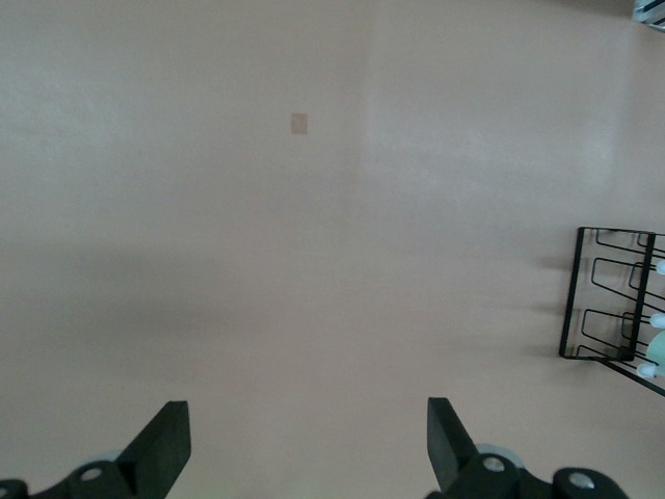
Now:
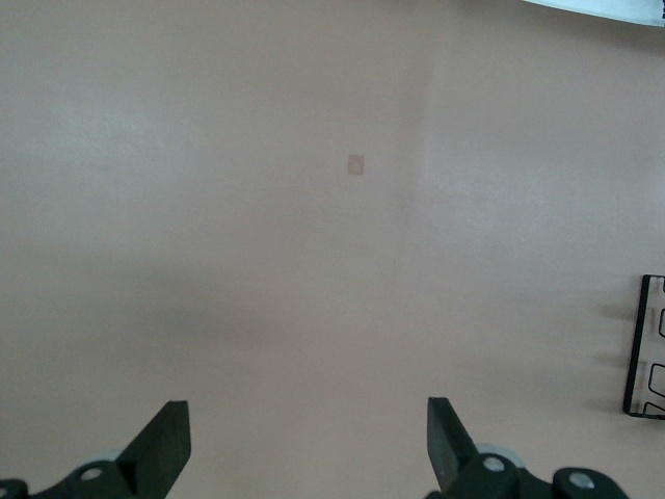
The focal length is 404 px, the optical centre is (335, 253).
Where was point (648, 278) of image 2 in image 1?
[583, 230]
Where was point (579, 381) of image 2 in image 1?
[520, 329]
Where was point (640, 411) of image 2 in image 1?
[574, 353]
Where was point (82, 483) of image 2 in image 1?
on the gripper
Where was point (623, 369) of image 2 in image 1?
[560, 316]
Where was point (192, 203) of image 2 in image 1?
[129, 166]
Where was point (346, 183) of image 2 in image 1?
[290, 142]
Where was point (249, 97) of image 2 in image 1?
[184, 52]
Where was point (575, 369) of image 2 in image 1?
[516, 319]
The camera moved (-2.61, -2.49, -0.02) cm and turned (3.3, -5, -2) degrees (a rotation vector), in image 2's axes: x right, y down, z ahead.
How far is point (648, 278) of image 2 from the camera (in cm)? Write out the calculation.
Match in image 1: (583, 230)
Lens distortion: small
With the camera's turn undone = (583, 230) rotated by (-3.3, 5, 2) degrees = (634, 262)
Shift in y = 262 - 278 = -16 px
Pixels from centre = 262 - 253 = 9 px
Depth = (focal length * move down - pixels from centre * move ahead) / shift = (404 * (-2.49) - 9 * (-0.02)) / (-16) = (-1005.96 - (-0.18)) / (-16) = -1005.78 / (-16) = 62.9 cm
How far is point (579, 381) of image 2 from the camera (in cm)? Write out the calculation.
Match in image 1: (520, 329)
Lens distortion: small
With the camera's turn undone = (520, 329) rotated by (-3.3, 5, 2) degrees = (564, 365)
Shift in y = 365 - 381 = -16 px
Pixels from centre = 365 - 253 = 112 px
Depth = (focal length * move down - pixels from centre * move ahead) / shift = (404 * (-2.49) - 112 * (-0.02)) / (-16) = (-1005.96 - (-2.24)) / (-16) = -1003.72 / (-16) = 62.7 cm
